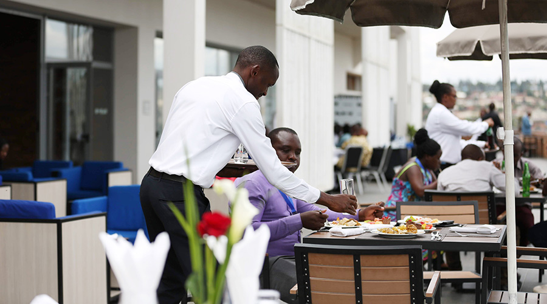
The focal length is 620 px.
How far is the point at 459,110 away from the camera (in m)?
22.3

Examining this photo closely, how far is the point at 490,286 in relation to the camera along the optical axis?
358 centimetres

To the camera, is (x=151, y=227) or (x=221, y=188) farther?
(x=151, y=227)

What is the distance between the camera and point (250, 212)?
808 mm

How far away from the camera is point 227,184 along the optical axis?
0.84 m

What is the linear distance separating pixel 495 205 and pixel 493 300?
1.50m

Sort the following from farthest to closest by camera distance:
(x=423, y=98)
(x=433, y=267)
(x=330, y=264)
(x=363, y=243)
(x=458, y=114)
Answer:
1. (x=423, y=98)
2. (x=458, y=114)
3. (x=433, y=267)
4. (x=363, y=243)
5. (x=330, y=264)

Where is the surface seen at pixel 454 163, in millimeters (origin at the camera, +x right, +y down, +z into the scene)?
(1816, 113, 6262)

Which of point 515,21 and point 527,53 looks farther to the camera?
point 527,53

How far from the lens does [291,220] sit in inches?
117

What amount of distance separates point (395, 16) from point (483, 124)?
3.17 metres

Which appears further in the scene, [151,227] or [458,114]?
[458,114]

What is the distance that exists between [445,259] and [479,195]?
0.85m

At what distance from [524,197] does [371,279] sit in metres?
2.79

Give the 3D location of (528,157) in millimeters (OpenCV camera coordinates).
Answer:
(9905, 201, 24219)

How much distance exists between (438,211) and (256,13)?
1064cm

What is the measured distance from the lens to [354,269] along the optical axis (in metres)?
2.32

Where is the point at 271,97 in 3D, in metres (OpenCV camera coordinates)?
(-0.05, -1.38, 15.82)

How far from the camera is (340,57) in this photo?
66.6ft

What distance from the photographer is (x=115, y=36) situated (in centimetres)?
1077

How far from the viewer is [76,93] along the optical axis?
1069cm

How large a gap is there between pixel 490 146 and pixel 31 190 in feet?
16.2

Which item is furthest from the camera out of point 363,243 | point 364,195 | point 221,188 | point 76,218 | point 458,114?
point 458,114
